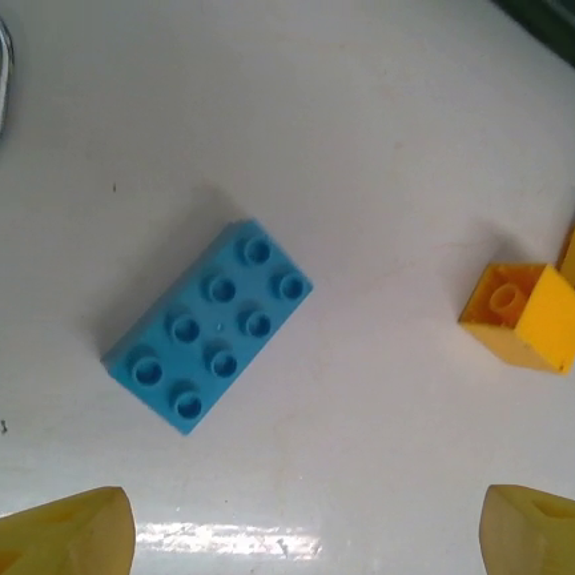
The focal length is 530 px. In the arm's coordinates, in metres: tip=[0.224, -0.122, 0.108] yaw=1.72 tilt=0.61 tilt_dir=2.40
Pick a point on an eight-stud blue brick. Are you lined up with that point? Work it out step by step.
Eight-stud blue brick: at (206, 326)
Spot straight below the gripper: (190, 420)
Gap right in the picture ≈ 0.006 m
Gap up in the picture ≈ 0.027 m
Picture right, in the arm's axes = (cos(yaw), sin(yaw)) = (cos(1.72), sin(1.72)) = (-0.149, 0.989)
Picture up, in the arm's axes = (-sin(yaw), cos(yaw)) = (-0.989, -0.149)
Move = gap right × picture right + gap up × picture up = 0.006 × (-0.149, 0.989) + 0.027 × (-0.989, -0.149) = (-0.028, 0.002) m
Goal = tip + move = (0.224, -0.122) + (-0.028, 0.002) = (0.196, -0.120) m
Length of the move = √((-0.028)² + 0.002²) = 0.028 m
Lined up (within 0.02 m)? 0.028 ≥ 0.02, so no
